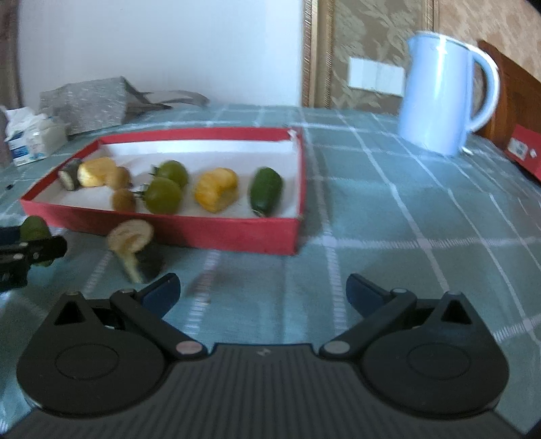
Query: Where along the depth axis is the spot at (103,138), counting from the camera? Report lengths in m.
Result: ~0.340 m
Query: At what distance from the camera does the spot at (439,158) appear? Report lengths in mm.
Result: ~362 mm
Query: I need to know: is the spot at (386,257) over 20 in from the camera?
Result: no
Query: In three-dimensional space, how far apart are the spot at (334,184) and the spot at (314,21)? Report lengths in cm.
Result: ~53.0 cm
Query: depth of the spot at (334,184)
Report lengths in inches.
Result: ~10.8 in
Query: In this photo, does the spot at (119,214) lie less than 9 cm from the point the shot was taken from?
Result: no
